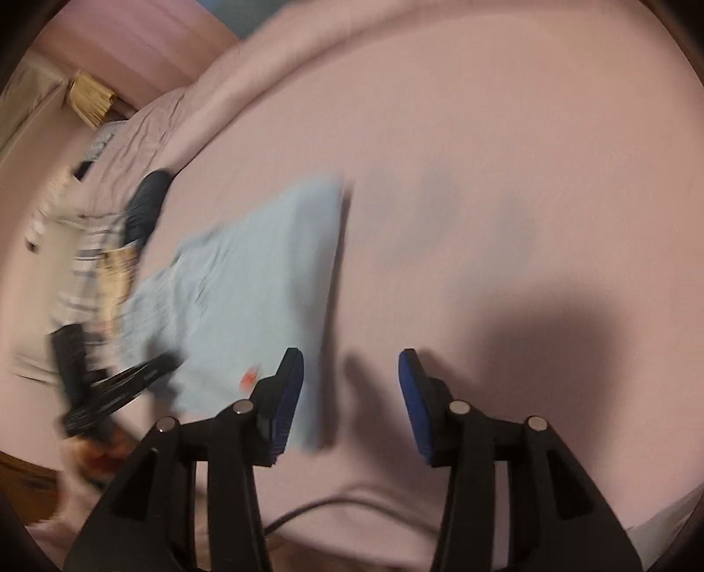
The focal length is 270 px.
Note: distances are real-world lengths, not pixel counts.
The spot at 340,418 lies at a distance from the spot at 378,144 of about 0.210 m.
Of the spot at 515,246 and the spot at 340,418, the one with the larger depth is the spot at 340,418.
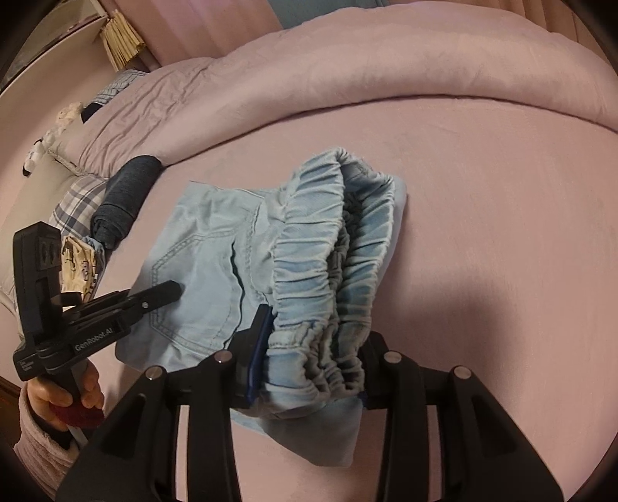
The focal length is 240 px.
The spot at 472,105 lies at a distance from the spot at 499,285 of about 0.215 m.
Of the spot at 472,105 and the spot at 502,191, the one with the larger depth is the spot at 472,105.
